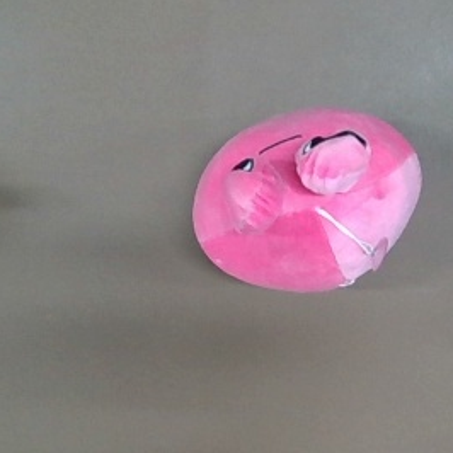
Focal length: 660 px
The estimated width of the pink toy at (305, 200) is 0.18 meters.
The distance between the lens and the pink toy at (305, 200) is 0.47 meters.
